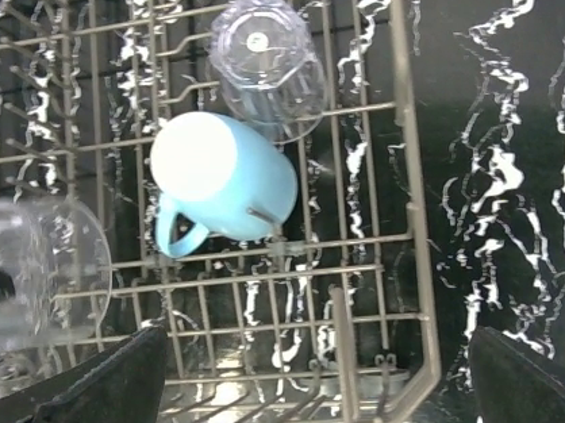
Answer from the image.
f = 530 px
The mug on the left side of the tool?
yes
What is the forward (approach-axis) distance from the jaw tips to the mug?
approx. 17 centimeters
